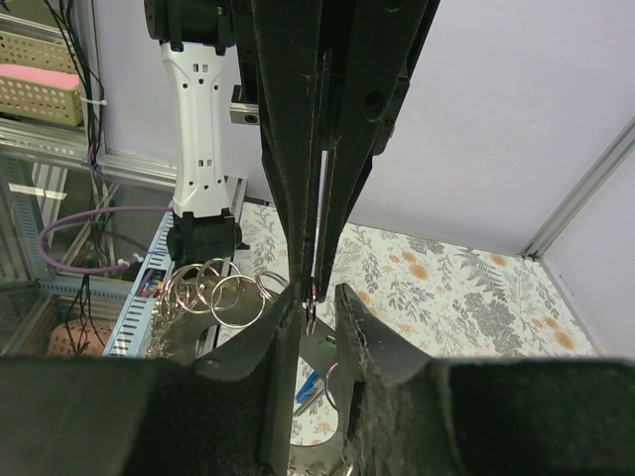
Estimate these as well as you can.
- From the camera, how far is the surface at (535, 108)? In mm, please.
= 741
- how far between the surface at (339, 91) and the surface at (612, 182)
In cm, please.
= 90.9
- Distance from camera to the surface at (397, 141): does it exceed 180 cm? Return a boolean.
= False
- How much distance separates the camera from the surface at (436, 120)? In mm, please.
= 752
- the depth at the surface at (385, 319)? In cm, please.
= 64.9
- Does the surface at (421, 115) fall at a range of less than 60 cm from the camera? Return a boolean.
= False
